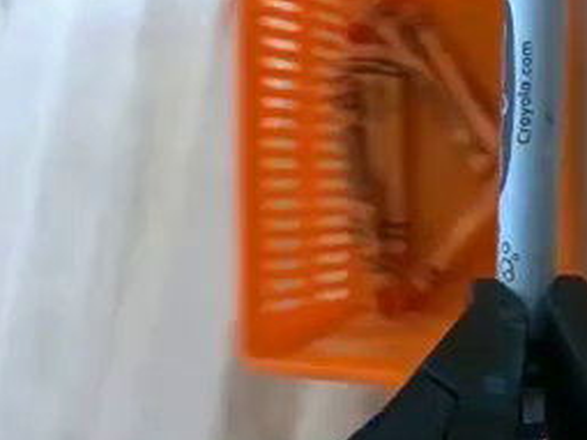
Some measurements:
the point at (560,77) vs the point at (493,102) farther: the point at (493,102)
